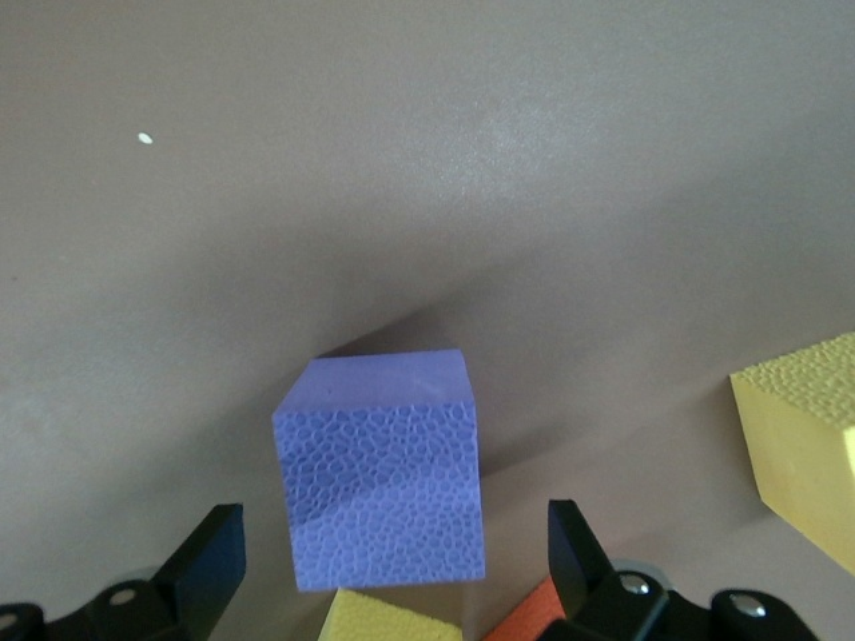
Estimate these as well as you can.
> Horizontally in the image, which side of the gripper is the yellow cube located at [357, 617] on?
Left
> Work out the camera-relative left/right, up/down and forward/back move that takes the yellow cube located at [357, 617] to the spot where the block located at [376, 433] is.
1 in to the right, 4 in up, 3 in back
